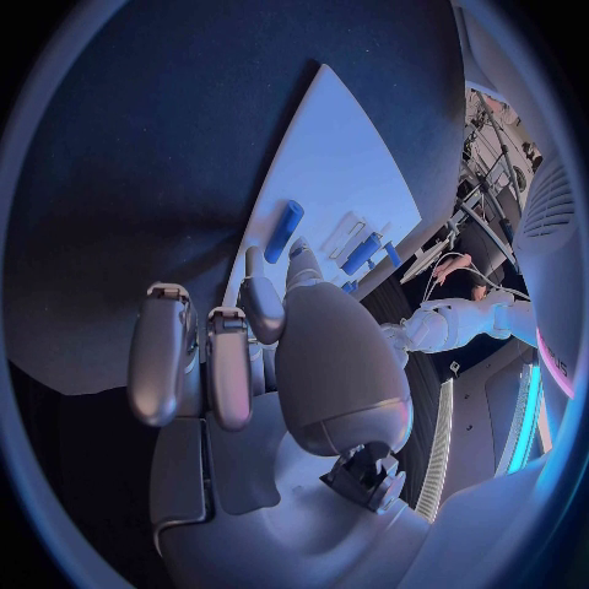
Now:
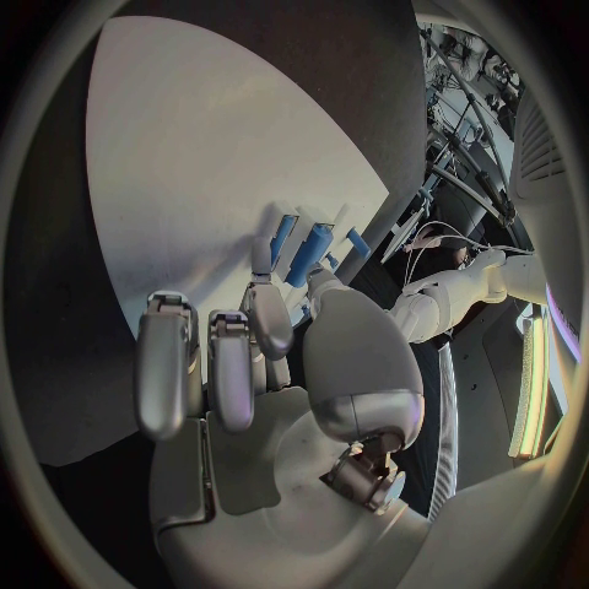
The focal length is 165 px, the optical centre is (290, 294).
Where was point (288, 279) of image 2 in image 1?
[344, 267]
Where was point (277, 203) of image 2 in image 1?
[354, 210]
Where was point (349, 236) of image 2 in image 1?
[386, 247]
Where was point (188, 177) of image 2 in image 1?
[321, 179]
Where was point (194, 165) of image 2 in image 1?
[327, 173]
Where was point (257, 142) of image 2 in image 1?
[358, 172]
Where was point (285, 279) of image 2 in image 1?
[341, 266]
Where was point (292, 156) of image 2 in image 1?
[371, 184]
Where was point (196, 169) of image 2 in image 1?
[327, 176]
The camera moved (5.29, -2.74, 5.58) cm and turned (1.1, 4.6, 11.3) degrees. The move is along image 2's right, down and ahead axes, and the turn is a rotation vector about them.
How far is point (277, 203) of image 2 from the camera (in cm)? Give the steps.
In image 1: (354, 210)
Lens distortion: too large to triangulate
Depth by eye: about 12.2 cm
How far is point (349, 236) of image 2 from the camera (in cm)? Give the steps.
In image 1: (386, 247)
Lens distortion: too large to triangulate
Depth by eye: about 25.3 cm
